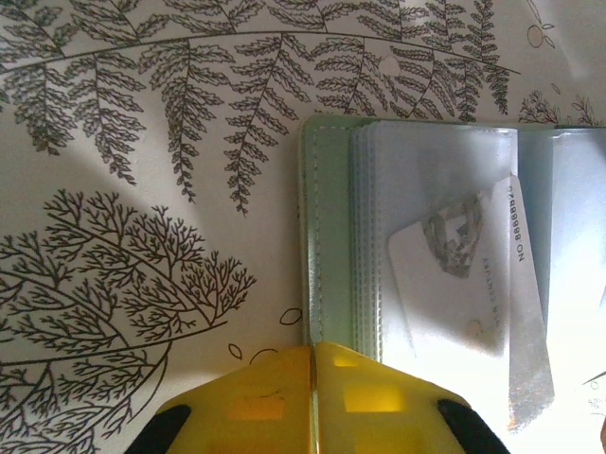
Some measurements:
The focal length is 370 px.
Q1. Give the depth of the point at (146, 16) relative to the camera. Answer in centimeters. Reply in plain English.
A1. The range from the camera to the point at (146, 16) is 7.8 cm.

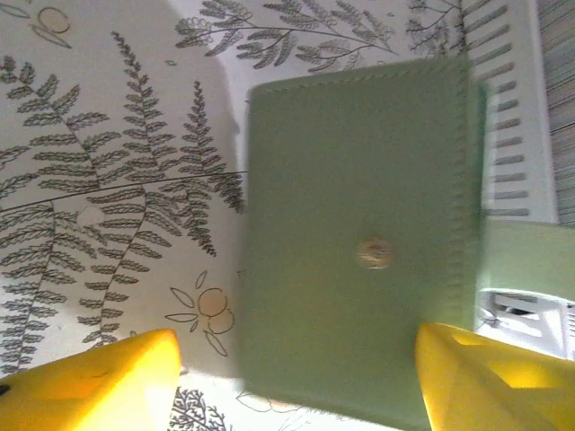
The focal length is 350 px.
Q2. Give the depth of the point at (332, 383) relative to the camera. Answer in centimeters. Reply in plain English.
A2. The range from the camera to the point at (332, 383) is 10.6 cm.

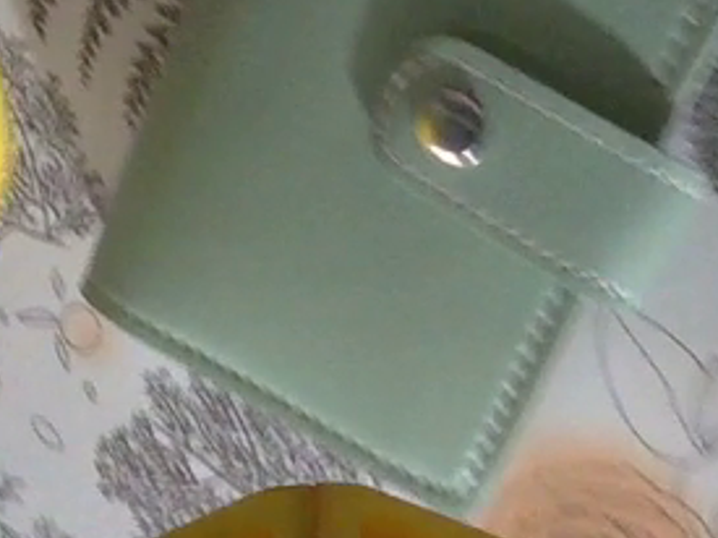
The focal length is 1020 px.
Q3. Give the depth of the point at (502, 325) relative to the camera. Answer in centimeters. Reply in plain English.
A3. The range from the camera to the point at (502, 325) is 14.6 cm.

